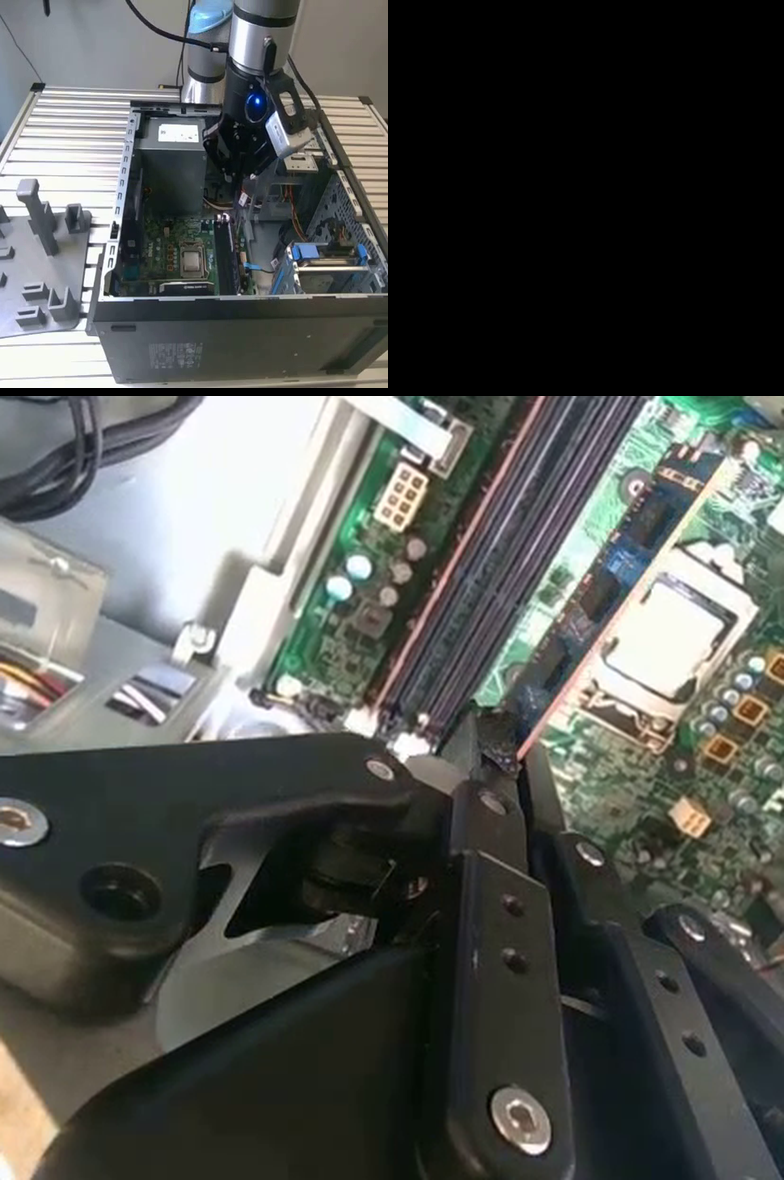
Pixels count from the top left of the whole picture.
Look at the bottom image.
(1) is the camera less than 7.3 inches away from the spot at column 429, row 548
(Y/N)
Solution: N
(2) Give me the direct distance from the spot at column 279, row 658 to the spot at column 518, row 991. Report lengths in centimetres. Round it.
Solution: I get 22 centimetres.
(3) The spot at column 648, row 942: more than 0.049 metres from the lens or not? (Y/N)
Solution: Y
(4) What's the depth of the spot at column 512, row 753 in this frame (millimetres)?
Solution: 147 millimetres or so.
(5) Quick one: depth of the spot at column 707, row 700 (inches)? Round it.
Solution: The camera is 11 inches from the spot at column 707, row 700.
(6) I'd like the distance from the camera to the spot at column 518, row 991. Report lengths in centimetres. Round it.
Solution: Close to 8 centimetres.
